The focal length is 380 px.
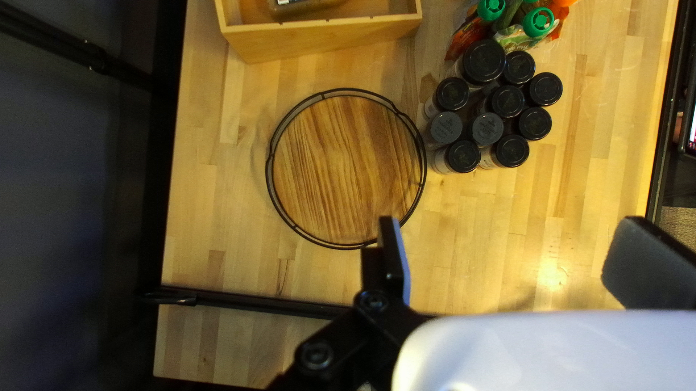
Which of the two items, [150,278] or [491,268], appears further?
[150,278]

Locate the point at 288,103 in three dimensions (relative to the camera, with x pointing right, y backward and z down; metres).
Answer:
(-0.092, -0.608, -0.161)

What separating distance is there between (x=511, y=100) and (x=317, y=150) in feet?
0.915

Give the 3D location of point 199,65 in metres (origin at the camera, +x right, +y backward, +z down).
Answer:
(-0.234, -0.607, -0.220)

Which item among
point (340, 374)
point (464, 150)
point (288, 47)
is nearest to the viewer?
point (340, 374)

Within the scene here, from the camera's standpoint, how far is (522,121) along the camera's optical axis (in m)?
0.499

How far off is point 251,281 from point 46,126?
375 millimetres

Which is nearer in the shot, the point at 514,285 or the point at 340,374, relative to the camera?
the point at 340,374

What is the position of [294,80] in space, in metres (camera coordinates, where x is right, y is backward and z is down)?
(-0.082, -0.606, -0.196)

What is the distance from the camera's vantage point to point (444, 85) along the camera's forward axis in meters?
0.497

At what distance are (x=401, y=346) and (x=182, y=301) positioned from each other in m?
0.584

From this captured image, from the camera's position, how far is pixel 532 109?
0.498 m

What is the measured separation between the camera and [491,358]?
7.1 centimetres

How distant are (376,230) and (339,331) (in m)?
0.491

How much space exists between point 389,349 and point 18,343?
2.156 feet

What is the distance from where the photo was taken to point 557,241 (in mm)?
611

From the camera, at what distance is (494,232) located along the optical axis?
612 mm

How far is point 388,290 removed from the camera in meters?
0.110

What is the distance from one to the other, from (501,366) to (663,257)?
9.1 centimetres

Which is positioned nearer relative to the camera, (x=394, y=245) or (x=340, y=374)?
(x=340, y=374)

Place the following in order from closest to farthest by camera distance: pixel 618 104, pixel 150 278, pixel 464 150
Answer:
pixel 464 150, pixel 618 104, pixel 150 278

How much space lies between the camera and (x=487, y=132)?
49.5cm

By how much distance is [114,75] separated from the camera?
0.675m
